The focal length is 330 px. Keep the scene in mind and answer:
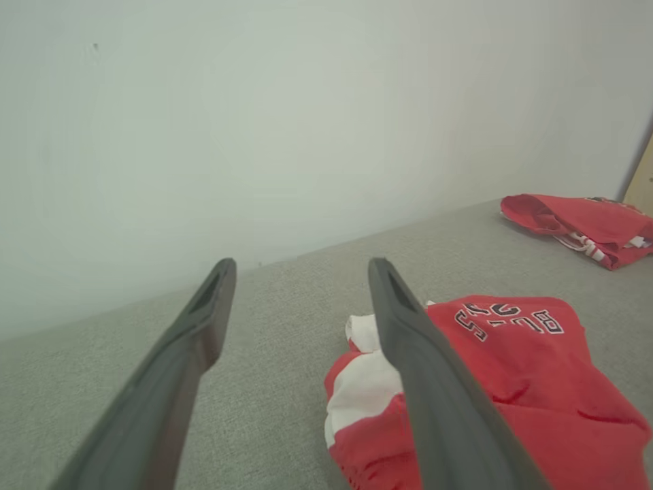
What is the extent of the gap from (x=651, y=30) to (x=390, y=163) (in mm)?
848

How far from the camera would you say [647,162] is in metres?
1.052

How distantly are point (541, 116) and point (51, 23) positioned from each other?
89.2 centimetres

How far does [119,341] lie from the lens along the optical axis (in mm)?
269

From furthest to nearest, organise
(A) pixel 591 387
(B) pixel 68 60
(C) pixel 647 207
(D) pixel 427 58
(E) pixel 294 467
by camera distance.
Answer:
1. (C) pixel 647 207
2. (D) pixel 427 58
3. (B) pixel 68 60
4. (E) pixel 294 467
5. (A) pixel 591 387

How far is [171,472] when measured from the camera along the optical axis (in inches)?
2.37

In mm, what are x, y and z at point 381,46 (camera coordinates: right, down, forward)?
(84, -301, 516)

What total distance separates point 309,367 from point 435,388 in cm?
19.1

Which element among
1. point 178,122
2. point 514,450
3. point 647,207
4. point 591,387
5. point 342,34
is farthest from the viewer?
point 647,207

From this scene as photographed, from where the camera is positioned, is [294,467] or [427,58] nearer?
[294,467]

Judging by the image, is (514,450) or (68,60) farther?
(68,60)

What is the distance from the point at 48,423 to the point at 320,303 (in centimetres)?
22.9

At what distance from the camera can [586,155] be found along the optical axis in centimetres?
93.6

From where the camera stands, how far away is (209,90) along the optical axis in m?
0.415

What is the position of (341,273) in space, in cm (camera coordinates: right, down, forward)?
(1.7, 3.2, 37.1)

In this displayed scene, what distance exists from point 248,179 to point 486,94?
19.55 inches

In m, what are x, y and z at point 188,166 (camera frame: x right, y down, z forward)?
(-0.187, -0.107, 0.436)

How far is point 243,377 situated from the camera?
0.237 m

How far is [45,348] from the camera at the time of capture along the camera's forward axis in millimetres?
264

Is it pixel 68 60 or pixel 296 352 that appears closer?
pixel 296 352

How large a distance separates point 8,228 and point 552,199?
0.696m

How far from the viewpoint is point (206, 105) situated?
419 millimetres

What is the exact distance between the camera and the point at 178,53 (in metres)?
0.383
